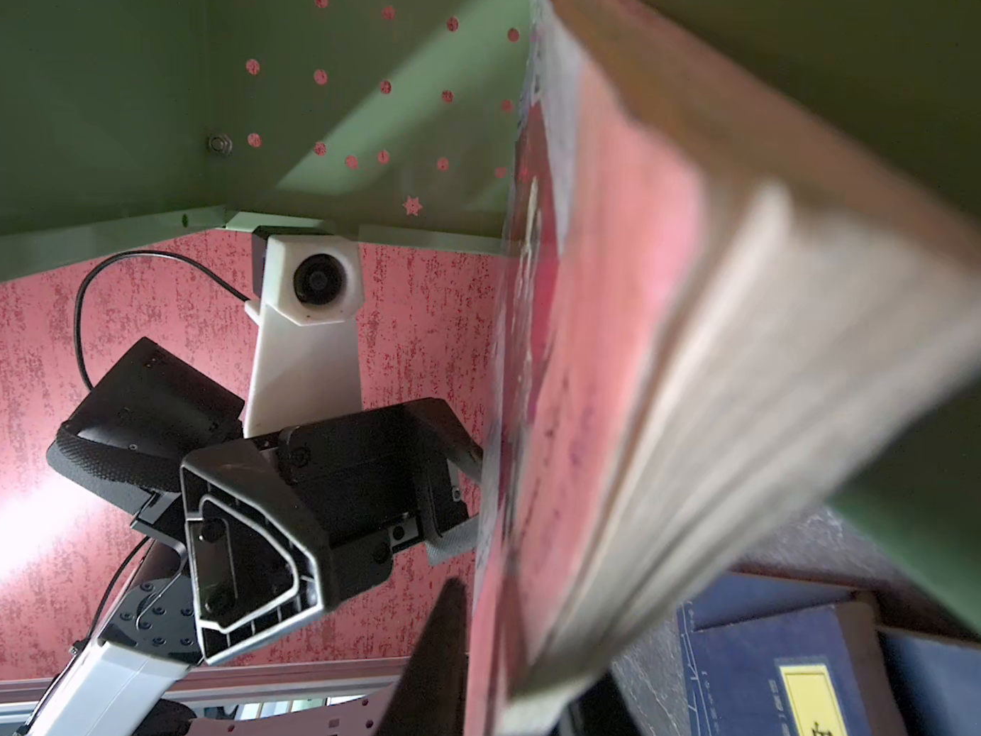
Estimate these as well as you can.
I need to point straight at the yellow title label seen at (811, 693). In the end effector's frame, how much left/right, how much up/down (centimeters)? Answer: 11.3 cm to the right and 9.7 cm down
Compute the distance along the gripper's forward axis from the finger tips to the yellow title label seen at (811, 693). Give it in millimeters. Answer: ~38 mm
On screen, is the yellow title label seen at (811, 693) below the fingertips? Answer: yes
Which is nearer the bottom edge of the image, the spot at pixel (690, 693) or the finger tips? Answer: the spot at pixel (690, 693)
